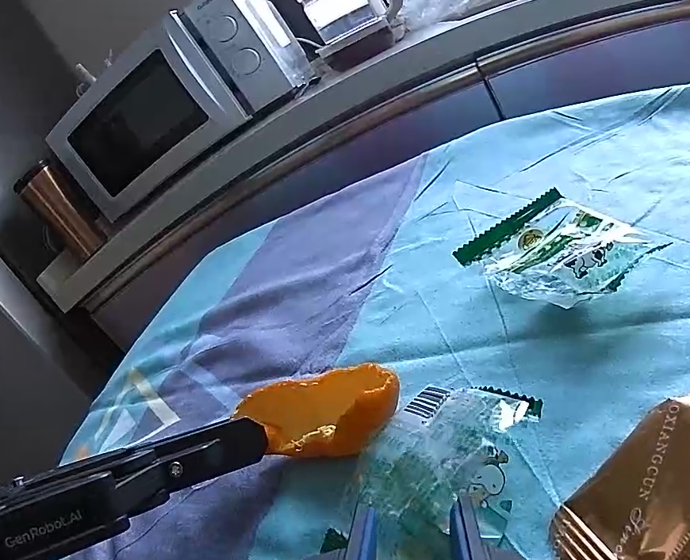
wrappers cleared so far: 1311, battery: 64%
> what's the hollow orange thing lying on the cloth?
it looks like a piece of orange peel.
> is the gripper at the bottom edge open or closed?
it's open, with a gap between its two fingers.
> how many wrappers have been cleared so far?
1311 wrappers have been cleared so far.
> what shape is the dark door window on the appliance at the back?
it's roughly a rectangle.
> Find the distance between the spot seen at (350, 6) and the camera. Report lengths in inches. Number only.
35.9
